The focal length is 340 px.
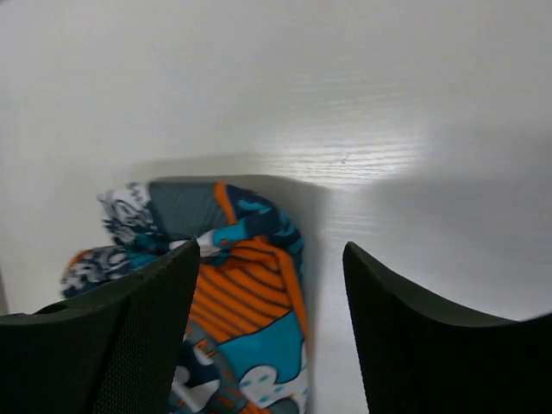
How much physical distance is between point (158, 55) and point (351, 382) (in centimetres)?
33.2

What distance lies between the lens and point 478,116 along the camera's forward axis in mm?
192

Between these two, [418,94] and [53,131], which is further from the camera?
[53,131]

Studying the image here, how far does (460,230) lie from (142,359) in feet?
0.622

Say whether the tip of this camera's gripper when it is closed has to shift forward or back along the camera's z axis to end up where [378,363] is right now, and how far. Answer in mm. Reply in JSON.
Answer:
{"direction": "back", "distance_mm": 55}

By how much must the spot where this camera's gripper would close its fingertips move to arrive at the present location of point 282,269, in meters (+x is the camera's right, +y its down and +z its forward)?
(0.005, 0.028, 0.095)

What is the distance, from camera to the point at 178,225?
0.285 meters

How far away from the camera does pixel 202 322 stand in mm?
266

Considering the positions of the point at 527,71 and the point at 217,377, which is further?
the point at 217,377

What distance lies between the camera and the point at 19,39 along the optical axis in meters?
0.438

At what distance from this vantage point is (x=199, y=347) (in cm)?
27.1

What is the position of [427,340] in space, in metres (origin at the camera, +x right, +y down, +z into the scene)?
(0.026, 0.025, 0.062)

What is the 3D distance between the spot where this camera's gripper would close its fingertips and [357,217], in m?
0.109

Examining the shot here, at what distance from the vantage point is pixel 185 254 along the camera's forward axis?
0.128 meters

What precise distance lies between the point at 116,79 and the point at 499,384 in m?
0.398

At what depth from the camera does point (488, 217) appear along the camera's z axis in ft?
0.651

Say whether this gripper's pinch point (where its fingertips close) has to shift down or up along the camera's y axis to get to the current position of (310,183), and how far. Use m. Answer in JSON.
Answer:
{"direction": "up", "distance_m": 0.035}

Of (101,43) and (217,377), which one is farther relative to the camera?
(101,43)

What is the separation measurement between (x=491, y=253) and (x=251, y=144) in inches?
7.33

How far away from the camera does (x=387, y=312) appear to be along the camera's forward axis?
0.086m

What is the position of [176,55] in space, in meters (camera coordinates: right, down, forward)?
(-0.096, -0.134, 0.302)

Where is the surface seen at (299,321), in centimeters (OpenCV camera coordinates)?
(1.2, 8.9, 25.9)

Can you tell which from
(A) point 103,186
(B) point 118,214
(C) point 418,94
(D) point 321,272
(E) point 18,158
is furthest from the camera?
(E) point 18,158

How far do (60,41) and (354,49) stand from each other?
36.3cm

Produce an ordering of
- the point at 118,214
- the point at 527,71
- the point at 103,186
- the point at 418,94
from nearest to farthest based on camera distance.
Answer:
1. the point at 527,71
2. the point at 418,94
3. the point at 118,214
4. the point at 103,186

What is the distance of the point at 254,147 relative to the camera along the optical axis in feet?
0.906

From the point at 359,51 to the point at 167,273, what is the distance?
0.186 metres
